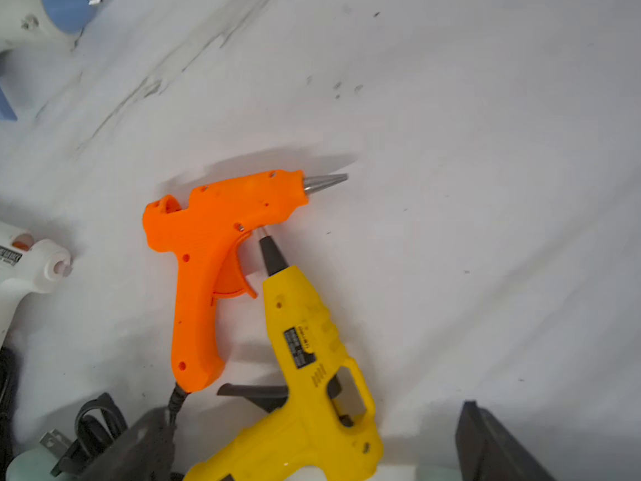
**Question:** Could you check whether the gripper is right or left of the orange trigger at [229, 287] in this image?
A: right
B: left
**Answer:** A

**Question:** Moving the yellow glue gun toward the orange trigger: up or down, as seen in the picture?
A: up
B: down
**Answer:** A

